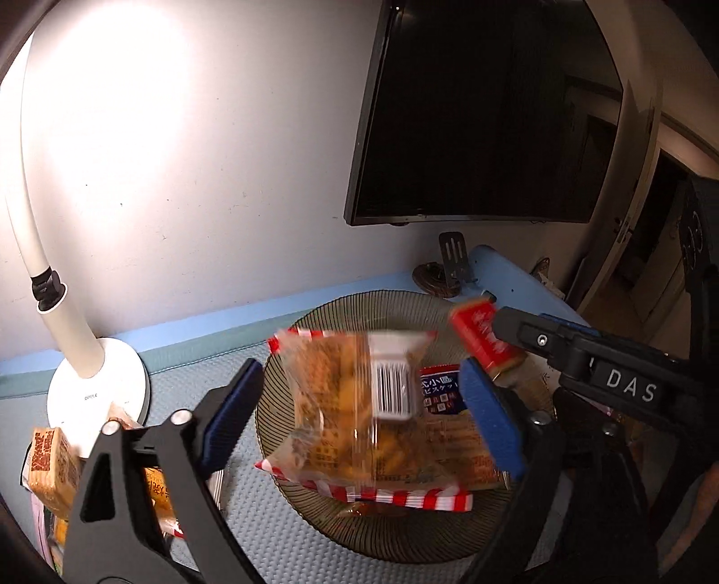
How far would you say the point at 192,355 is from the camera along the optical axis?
265mm

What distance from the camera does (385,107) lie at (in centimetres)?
18.5

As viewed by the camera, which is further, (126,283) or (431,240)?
(431,240)

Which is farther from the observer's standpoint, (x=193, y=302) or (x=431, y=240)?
(x=431, y=240)

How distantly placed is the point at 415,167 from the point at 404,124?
45 millimetres

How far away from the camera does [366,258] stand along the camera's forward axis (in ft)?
1.405

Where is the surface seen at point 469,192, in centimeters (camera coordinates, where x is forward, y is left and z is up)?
(29.0, -12.7, 11.2)

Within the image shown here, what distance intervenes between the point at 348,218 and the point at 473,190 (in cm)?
16.0

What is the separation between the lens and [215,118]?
0.675 feet

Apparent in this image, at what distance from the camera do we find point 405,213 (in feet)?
0.867

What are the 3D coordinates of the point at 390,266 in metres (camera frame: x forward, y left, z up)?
(0.467, -0.053, 0.038)

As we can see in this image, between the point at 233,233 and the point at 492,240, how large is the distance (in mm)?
534

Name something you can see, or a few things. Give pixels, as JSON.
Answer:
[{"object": "ribbed bowl", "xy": [314, 324]}]

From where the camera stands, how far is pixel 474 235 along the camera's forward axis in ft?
1.722

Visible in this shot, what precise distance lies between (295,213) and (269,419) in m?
0.235

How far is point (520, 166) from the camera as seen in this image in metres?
0.309

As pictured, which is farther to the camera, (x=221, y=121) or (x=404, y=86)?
(x=221, y=121)

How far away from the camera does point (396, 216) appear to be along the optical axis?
26.0 cm
